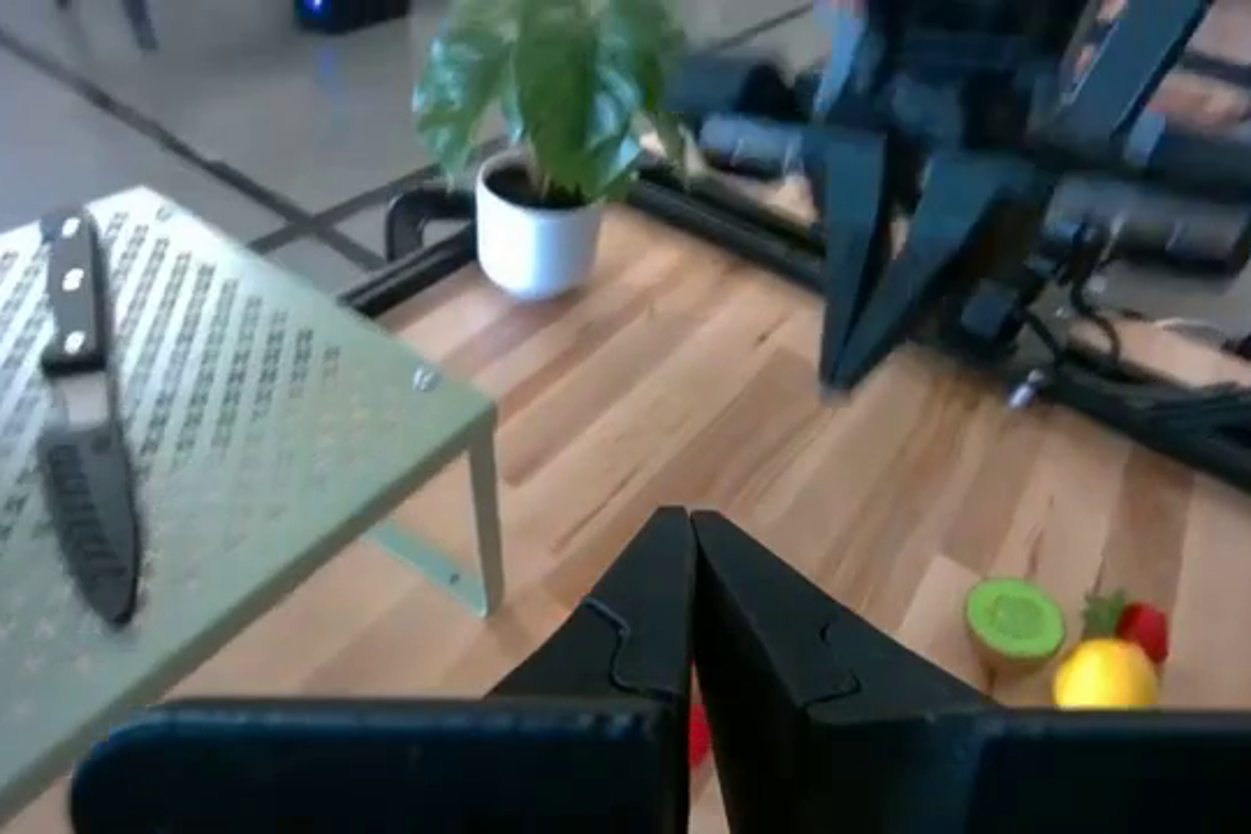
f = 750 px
1. Assess: is the toy fruit located at <1013, 615> too wide for a finger spread of 9 cm?
nope
2. What 3D move in camera directions (left/right, up/down, forward/back) takes the toy fruit located at <1013, 615> to the position of the red strawberry located at <1143, 626>? I need it in cm. Positive means right and up and forward.
(+6.9, -0.6, -0.1)
3. Which horizontal direction should the yellow lemon located at <1106, 672> be moved so that it is in the centre of the image, not off to one side?
left
